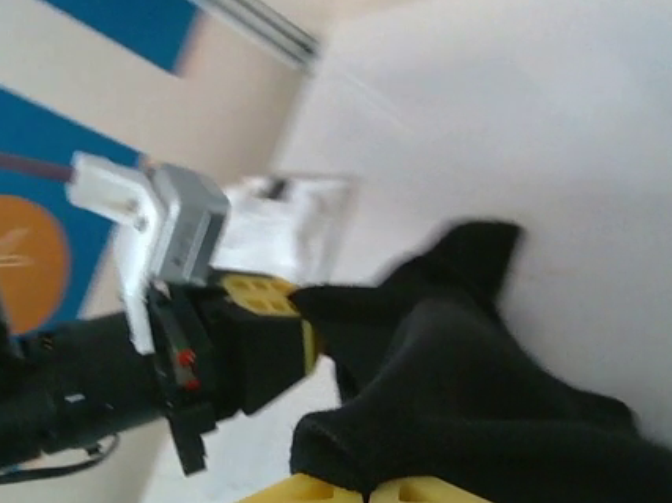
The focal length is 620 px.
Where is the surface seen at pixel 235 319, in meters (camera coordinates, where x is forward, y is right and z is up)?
(0.282, -0.045, -0.031)

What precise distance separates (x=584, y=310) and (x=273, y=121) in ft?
1.952

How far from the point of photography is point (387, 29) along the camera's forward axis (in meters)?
0.698

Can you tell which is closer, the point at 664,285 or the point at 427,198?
the point at 664,285

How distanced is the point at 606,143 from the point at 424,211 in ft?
0.555

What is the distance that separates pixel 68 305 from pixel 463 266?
1.643 ft

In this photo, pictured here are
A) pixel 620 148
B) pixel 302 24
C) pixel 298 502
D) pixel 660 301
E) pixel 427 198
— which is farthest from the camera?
pixel 302 24

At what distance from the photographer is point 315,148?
2.389 feet

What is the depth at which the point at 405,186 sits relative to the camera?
0.580m

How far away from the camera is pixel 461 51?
1.924 ft

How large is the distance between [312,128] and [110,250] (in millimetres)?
289

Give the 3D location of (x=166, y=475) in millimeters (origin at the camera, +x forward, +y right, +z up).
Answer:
(727, -200, -264)

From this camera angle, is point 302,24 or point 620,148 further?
point 302,24

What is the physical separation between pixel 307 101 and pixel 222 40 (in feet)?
0.516

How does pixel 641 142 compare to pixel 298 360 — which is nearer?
pixel 298 360

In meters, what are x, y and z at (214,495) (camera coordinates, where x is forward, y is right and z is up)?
(0.636, -0.125, -0.253)

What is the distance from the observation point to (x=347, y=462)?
0.083m

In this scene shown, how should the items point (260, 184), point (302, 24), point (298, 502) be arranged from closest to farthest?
point (298, 502) < point (260, 184) < point (302, 24)

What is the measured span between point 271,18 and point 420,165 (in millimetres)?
396

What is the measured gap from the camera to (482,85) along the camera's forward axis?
546 millimetres

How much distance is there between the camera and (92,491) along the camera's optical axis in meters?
0.779

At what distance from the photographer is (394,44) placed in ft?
2.229

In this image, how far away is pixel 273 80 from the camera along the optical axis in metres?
0.883
